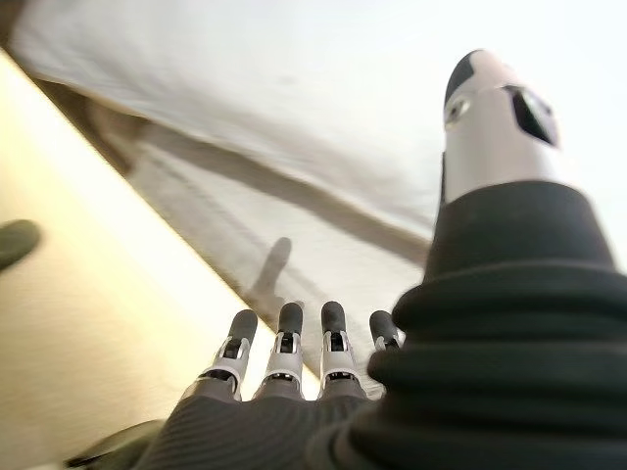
Estimate the distance from the camera to point (x=208, y=346). Roughly is fine.
18 inches

Does point (x=192, y=370) or point (x=513, y=40) sit farther from the camera?
point (x=192, y=370)

Measure how far point (x=208, y=346) and point (x=513, y=40) are from each other. Roughly is fine.
19 inches

